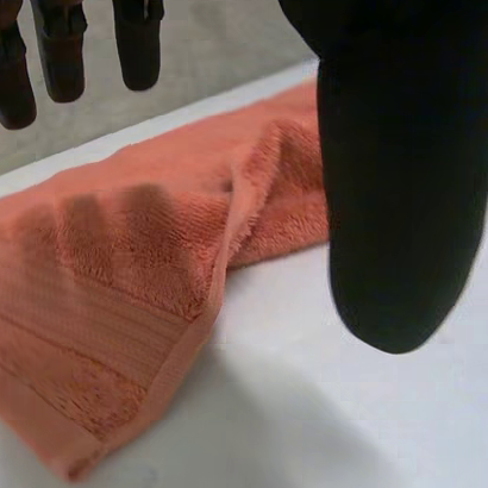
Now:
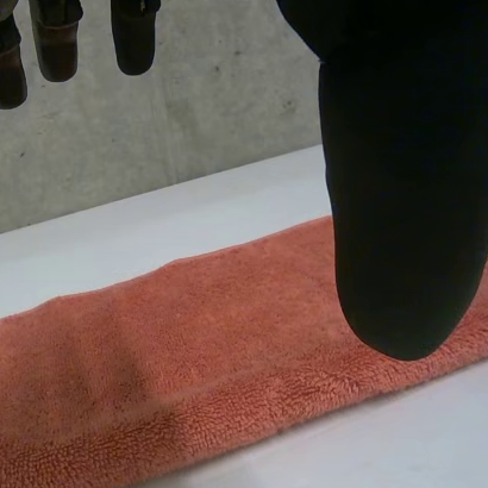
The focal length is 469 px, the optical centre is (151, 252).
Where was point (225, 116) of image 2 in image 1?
[257, 17]
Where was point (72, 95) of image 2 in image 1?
[91, 6]
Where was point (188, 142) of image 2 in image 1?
[219, 50]
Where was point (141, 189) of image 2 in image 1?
[171, 106]
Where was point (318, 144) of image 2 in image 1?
hidden
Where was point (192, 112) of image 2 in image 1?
[221, 16]
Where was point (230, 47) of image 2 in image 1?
out of view
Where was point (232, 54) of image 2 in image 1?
out of view
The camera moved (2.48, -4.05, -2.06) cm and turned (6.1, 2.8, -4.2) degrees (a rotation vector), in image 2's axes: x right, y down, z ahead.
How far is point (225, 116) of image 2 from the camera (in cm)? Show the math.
Same point in image 1: (257, 17)
Lens distortion: small
Corrected for the turn = (257, 17) rotated by (-6.1, -2.8, 4.2) degrees = (243, 85)
Disparity in y = 85 − 116 = -31 px
Pixels from centre = 85 − 252 = -167 px
Depth = (focal length × move down − pixels from centre × move ahead) ÷ disparity = (469 × (-4.05) − (-167) × (-2.06)) ÷ (-31) = (-1899.45 − 344.02) ÷ (-31) = -2243.47 ÷ (-31) = 72.4 cm
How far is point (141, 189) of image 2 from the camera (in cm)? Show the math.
Same point in image 1: (171, 106)
Lens distortion: small
Corrected for the turn = (171, 106) rotated by (-6.1, -2.8, 4.2) degrees = (156, 160)
Disparity in y = 160 − 189 = -29 px
Pixels from centre = 160 − 252 = -92 px
Depth = (focal length × move down − pixels from centre × move ahead) ÷ disparity = (469 × (-4.05) − (-92) × (-2.06)) ÷ (-29) = (-1899.45 − 189.52) ÷ (-29) = -2088.97 ÷ (-29) = 72.0 cm
